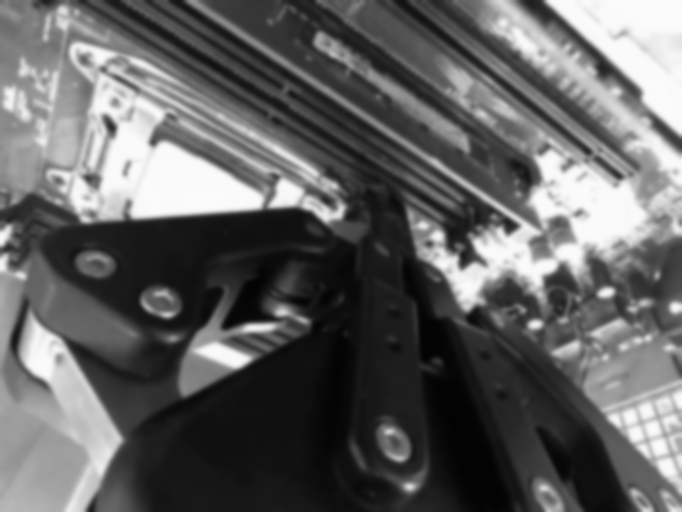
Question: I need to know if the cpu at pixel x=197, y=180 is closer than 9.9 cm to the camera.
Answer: no

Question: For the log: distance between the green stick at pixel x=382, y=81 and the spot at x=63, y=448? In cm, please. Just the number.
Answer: 18.4

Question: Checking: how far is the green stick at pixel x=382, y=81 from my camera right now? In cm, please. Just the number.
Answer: 11.2

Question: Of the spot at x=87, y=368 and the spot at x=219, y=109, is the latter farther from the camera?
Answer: yes

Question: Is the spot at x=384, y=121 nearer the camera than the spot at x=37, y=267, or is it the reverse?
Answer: spot at x=37, y=267

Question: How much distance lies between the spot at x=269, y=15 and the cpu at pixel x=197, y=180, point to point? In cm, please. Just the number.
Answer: 6.8

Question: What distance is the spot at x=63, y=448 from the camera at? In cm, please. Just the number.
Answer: 18.3

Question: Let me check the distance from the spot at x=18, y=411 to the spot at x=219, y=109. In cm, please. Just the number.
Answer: 14.6

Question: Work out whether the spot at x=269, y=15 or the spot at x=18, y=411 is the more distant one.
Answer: spot at x=18, y=411

